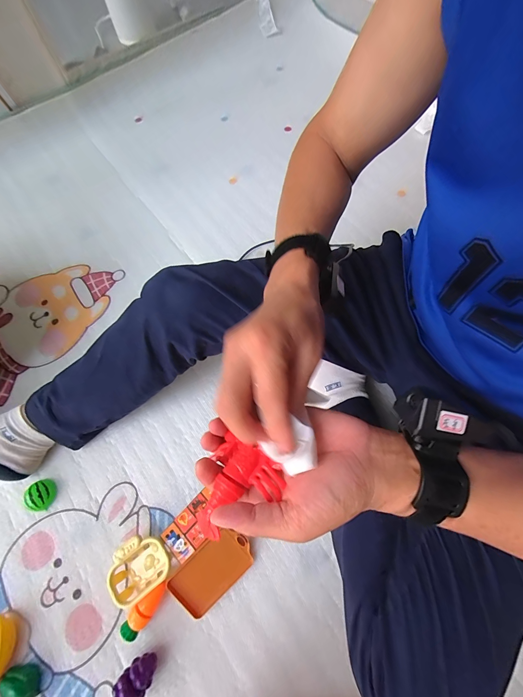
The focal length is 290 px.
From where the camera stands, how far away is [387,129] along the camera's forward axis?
0.291 meters

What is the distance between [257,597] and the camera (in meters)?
0.456

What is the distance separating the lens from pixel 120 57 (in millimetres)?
895

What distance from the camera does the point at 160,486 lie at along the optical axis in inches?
20.52

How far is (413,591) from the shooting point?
0.994 feet

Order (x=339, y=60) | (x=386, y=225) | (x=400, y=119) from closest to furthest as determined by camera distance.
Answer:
(x=400, y=119), (x=386, y=225), (x=339, y=60)

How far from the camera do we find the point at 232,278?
1.366ft

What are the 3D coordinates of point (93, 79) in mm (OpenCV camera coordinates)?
(-502, -807, 863)

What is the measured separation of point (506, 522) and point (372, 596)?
0.193 meters

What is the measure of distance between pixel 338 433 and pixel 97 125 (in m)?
1.069

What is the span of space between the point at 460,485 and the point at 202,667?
494 mm

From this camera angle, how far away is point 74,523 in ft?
1.668

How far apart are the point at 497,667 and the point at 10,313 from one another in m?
0.980

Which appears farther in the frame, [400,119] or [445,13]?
[400,119]

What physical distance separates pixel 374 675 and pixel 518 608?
16.5 centimetres

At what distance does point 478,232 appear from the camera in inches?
9.12

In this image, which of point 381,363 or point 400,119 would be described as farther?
point 381,363

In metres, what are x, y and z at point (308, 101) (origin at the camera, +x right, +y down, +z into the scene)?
(0.192, -1.007, 1.163)

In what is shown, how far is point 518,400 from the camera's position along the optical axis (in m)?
0.323

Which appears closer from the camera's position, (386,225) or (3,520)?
(3,520)

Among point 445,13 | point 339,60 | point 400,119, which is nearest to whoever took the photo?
point 445,13

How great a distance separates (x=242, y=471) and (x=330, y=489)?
0.074 metres

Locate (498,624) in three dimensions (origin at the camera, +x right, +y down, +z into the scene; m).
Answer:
(0.240, 0.279, 0.292)
